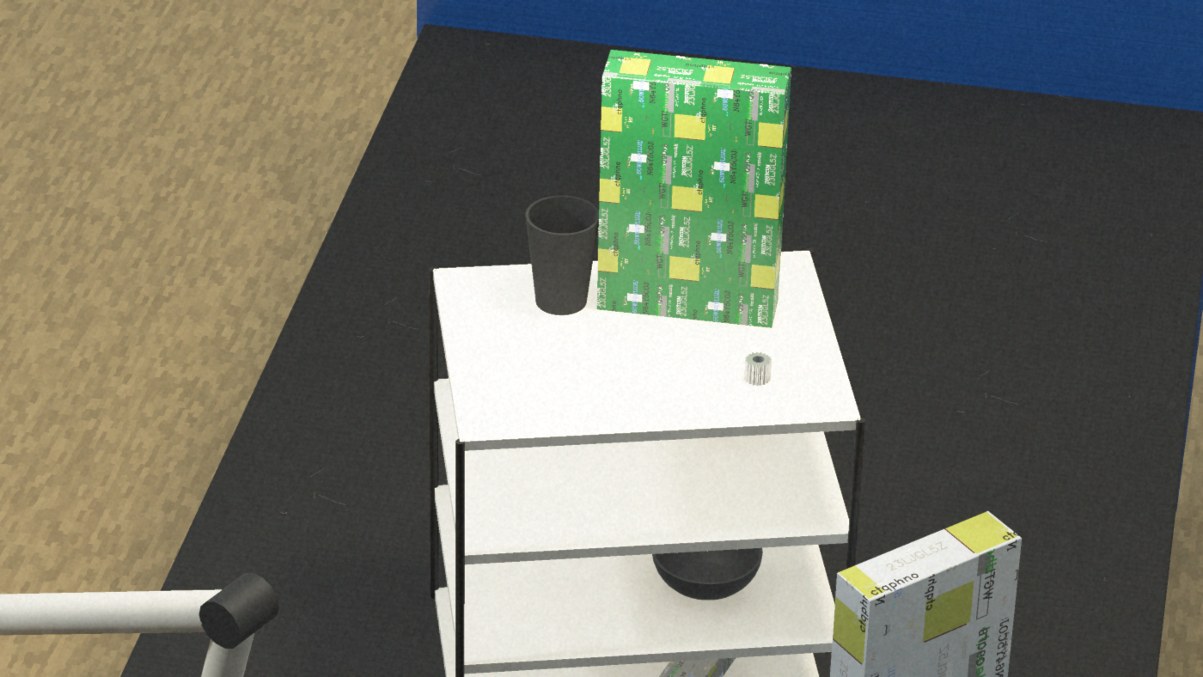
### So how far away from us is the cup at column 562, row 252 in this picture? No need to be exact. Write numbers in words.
Thirteen feet.

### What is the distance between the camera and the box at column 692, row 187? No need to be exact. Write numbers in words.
Thirteen feet.

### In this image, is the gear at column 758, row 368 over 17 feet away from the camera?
Nope.

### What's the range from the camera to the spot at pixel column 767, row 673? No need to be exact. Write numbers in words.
Fourteen feet.

